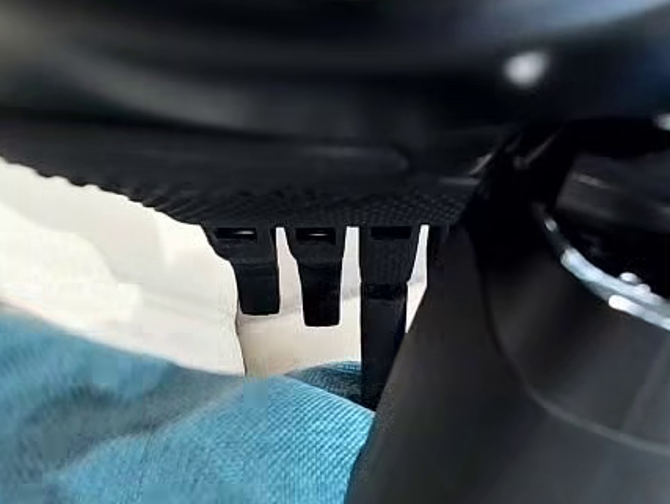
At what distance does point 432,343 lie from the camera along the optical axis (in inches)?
2.97

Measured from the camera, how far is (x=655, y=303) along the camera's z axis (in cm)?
5.2

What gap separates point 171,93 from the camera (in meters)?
0.059

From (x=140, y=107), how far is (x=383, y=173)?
3.2 cm

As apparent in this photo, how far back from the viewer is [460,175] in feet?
0.228

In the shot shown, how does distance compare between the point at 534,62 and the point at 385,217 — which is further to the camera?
the point at 385,217

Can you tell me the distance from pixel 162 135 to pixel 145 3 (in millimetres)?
15

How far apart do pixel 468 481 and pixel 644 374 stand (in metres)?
0.031

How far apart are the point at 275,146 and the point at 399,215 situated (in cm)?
2.8

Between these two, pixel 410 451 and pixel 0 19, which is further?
pixel 410 451

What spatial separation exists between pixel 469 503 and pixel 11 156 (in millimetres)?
81

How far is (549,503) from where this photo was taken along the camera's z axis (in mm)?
61

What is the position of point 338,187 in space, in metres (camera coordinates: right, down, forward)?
(0.001, -0.010, 0.073)

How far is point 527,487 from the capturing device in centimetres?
6.3

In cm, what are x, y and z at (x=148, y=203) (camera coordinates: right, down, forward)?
(-3.0, -0.8, 7.9)

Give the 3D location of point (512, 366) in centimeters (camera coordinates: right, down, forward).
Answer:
(2.4, 1.5, 6.1)

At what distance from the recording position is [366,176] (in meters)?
0.069

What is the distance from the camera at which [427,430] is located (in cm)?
7.3

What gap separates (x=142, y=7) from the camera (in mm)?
53

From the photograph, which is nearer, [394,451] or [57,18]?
[57,18]

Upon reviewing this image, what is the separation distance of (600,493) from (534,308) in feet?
0.083
